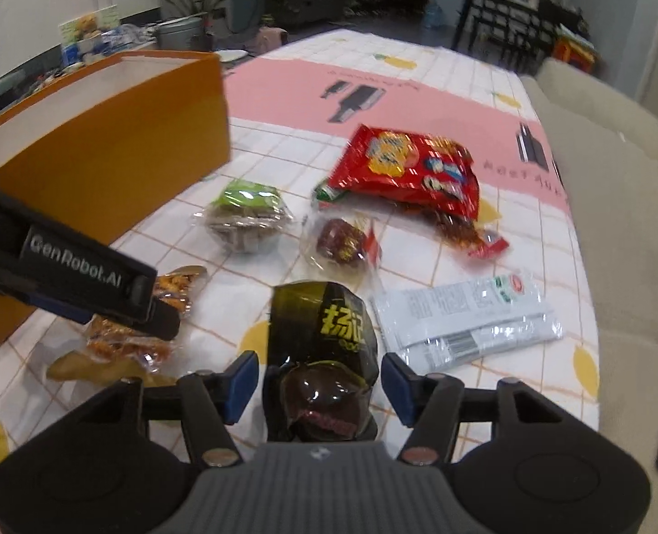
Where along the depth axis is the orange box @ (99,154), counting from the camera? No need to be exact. Measured from the camera, the orange box @ (99,154) is 20 cm away.
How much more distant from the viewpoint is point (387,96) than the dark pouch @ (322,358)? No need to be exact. The depth of point (387,96) exceeds that of the dark pouch @ (322,358) by 35 cm.
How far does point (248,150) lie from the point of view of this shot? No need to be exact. Point (248,150) sits 35 cm from the camera.
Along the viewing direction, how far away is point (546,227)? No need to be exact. The photo places point (546,227) at a depth of 29 cm.
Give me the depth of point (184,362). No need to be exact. The camera sees point (184,362) at a depth of 19 cm.
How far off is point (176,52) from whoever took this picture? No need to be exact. From the viewpoint of this photo, point (176,52) is 27 cm away.
